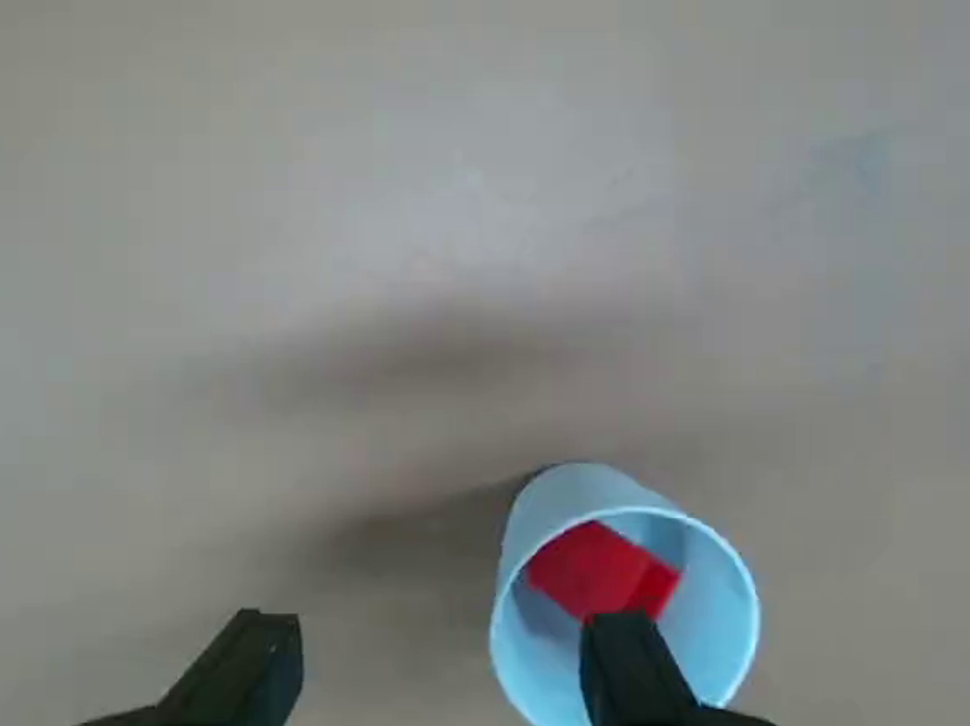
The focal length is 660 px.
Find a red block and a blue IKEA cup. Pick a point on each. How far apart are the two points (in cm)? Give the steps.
Red block: pixel (600, 570), depth: about 21.4 cm
Blue IKEA cup: pixel (713, 622), depth: about 20.6 cm
Gap across the image: about 3.7 cm
Depth gap = 21.4 - 20.6 = 0.8 cm
Distance = sqrt(gap across the image^2 + depth gap^2) = sqrt(3.7^2 + 0.8^2) = 3.8 cm
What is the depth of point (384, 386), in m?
0.251
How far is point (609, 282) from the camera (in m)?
0.247
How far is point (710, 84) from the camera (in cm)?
23.5
